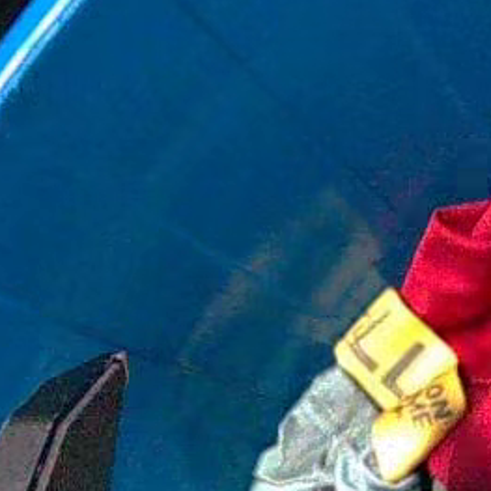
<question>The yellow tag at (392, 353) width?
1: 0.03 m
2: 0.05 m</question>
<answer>1</answer>
